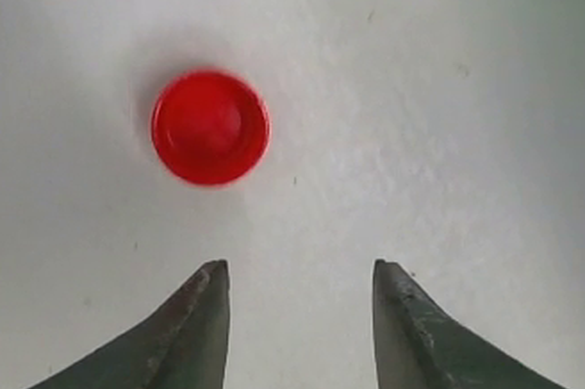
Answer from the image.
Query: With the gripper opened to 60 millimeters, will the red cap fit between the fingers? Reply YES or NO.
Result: YES
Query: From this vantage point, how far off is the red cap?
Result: Close to 200 millimeters.
